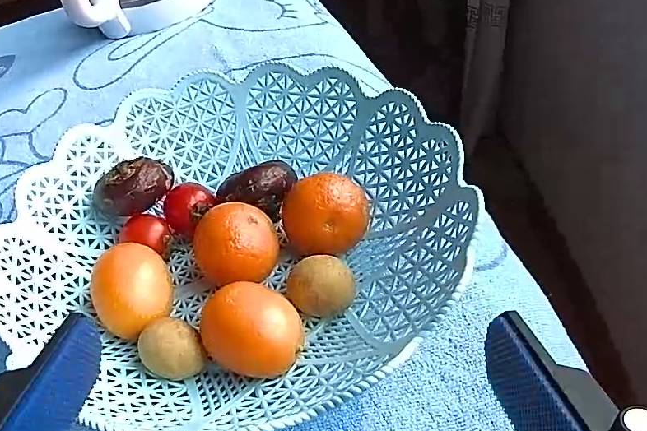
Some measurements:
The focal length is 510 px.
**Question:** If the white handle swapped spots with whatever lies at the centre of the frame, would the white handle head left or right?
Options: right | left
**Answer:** right

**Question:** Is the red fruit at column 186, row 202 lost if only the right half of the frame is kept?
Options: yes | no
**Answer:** yes

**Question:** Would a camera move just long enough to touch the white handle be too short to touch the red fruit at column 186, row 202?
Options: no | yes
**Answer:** no

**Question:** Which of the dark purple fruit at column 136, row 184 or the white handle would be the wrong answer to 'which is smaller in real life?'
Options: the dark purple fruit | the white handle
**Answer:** the white handle

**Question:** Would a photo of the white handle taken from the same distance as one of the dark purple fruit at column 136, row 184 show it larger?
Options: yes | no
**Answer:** yes

